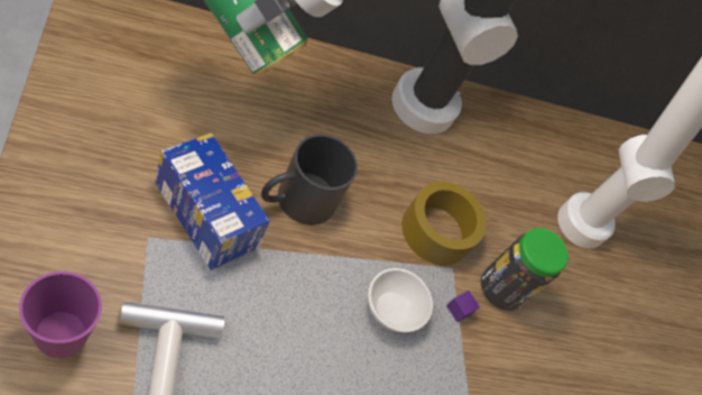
The box at pixel (211, 200) and the hammer at pixel (162, 385) sit about 213 millimetres from each other.
The spot at (495, 274) and the jar at pixel (524, 268) sit about 58 millimetres from each other.
The spot at (85, 198) and the spot at (630, 168) sit about 682 millimetres from each other.
The spot at (539, 71) and the spot at (677, 165) sit about 282 millimetres from each other.
The spot at (55, 341) and the spot at (600, 164) sit about 854 millimetres from each other.
Measured from the camera, the box at pixel (211, 200) is 895 millimetres away.
From where the picture was taken, the spot at (539, 71) is about 1274 millimetres away.
Depth-wise, of the spot at (495, 274) and the hammer at pixel (162, 385), the nearer is the hammer at pixel (162, 385).
